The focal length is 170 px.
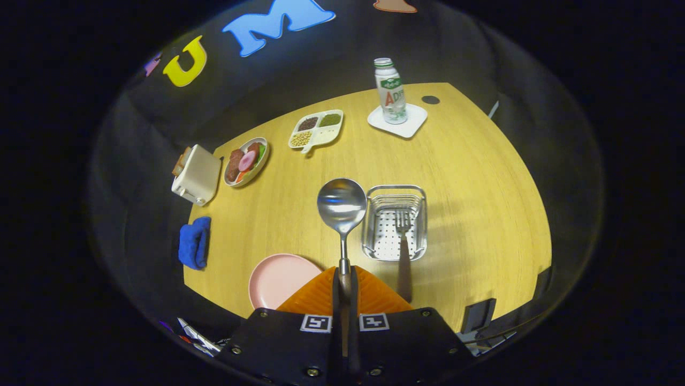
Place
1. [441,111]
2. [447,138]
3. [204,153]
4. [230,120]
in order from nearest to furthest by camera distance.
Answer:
[447,138]
[441,111]
[204,153]
[230,120]

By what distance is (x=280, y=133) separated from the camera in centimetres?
51.8

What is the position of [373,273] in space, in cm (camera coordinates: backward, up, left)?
(-24.2, -13.9, -4.1)

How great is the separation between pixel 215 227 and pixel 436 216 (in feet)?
1.874

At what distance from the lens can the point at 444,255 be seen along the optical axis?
0.215m

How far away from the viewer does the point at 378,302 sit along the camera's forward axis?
85 millimetres

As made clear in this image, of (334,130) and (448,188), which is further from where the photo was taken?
(334,130)

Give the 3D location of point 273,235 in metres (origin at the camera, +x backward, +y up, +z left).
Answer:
(-0.334, -0.095, 0.158)

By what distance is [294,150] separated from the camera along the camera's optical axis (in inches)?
17.52

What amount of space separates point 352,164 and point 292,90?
41.7 cm

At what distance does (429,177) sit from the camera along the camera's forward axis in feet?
0.955

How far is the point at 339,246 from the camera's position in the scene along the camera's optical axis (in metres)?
0.281

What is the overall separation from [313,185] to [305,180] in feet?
0.095

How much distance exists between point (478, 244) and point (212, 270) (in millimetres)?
626

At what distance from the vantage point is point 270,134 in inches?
21.22

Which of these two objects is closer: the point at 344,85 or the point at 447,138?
the point at 447,138

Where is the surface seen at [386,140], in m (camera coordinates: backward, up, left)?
(-0.367, 0.145, -0.088)

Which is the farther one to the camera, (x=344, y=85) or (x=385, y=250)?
(x=344, y=85)

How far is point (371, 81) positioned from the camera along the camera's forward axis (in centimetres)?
46.1

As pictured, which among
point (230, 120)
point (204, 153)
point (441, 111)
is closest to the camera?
point (441, 111)

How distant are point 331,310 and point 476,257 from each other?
0.790 ft

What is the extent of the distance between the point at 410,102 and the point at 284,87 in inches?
16.63

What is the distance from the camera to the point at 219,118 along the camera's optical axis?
1.642ft
